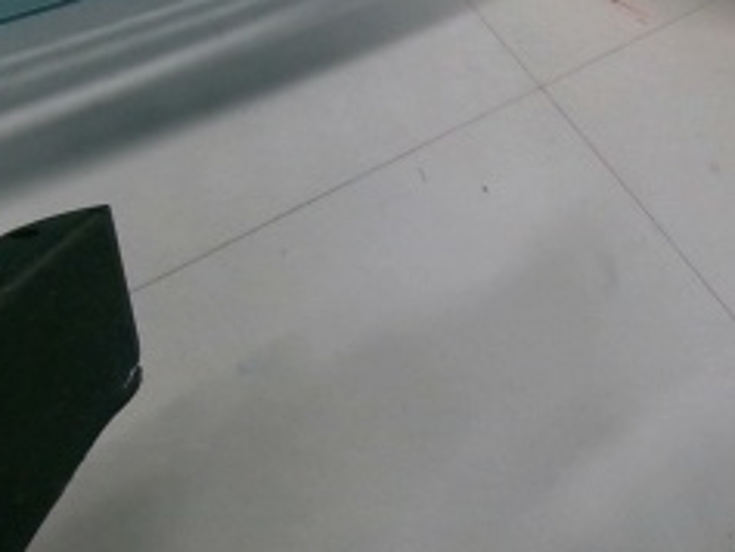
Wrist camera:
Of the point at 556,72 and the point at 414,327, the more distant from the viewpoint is the point at 556,72.
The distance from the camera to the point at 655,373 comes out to 14.1 cm.
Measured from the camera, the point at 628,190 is 16.0 cm away.
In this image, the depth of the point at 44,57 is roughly 15.6 cm.
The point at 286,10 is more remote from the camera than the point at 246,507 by 4.9 cm.
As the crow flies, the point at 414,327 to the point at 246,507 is 4.8 cm.
